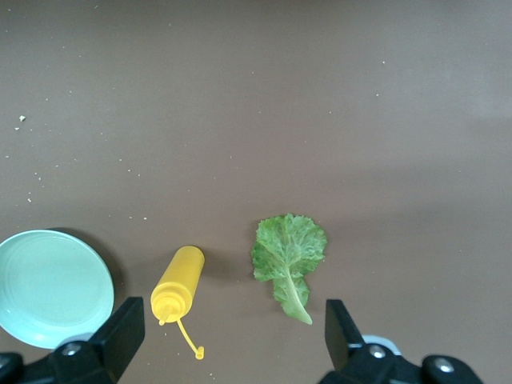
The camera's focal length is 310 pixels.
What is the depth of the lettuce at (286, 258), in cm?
48.8
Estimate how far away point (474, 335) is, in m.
0.521
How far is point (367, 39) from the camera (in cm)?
43.5
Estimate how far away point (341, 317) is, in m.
0.128
